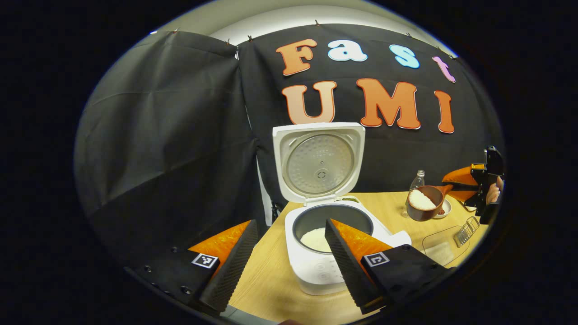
Please determine how far apart the point at (254, 151) and the point at (247, 186) are. Measure in millimetres. A rough figure will do. Just the number.
Answer: 290
Less than 2000 millimetres from the camera: is that where the point at (258, 57) is?
Answer: yes
Can you tell how far the point at (254, 151) is from the camera, in millimetres? A rough figure will do. Just the number.
Answer: 1036
Depth reading at the point at (242, 178), in millimetres? A rough figure will do. Just the number.
Answer: 903
